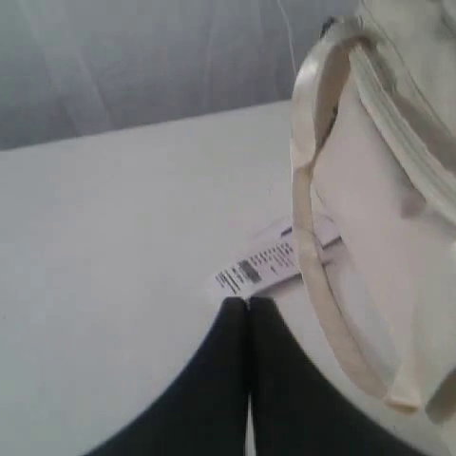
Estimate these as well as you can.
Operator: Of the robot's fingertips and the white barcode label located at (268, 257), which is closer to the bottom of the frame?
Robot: The robot's fingertips
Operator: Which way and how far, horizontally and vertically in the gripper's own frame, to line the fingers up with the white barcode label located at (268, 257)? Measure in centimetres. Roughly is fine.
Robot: Right: 2 cm and down: 11 cm
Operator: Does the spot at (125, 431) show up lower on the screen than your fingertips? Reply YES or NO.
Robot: YES
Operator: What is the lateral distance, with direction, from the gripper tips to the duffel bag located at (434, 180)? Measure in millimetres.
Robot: Right: 87 mm
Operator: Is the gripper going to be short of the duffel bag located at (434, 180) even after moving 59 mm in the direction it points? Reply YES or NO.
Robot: YES
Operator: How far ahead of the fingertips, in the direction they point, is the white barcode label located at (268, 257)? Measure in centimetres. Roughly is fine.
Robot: ~25 cm
